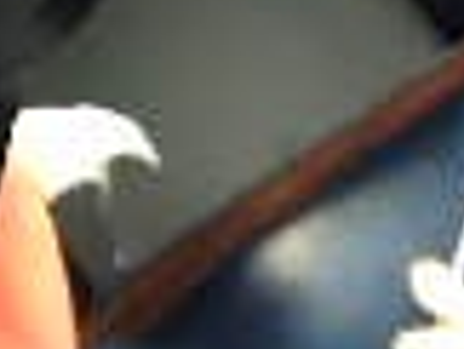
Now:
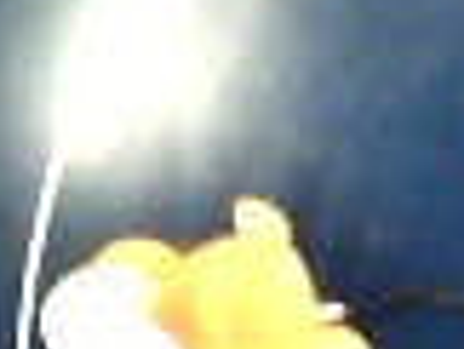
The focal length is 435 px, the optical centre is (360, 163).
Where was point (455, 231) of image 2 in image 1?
out of view
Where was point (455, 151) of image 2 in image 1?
out of view
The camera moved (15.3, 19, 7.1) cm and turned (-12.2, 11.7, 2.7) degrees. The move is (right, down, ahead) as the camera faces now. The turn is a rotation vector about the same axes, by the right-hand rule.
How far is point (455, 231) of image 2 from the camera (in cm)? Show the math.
Match in image 1: out of view, so can't triangulate
Depth by eye ≈ 36.2 cm
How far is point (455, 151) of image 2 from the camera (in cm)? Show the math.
Match in image 1: out of view, so can't triangulate
Depth by eye ≈ 36.1 cm
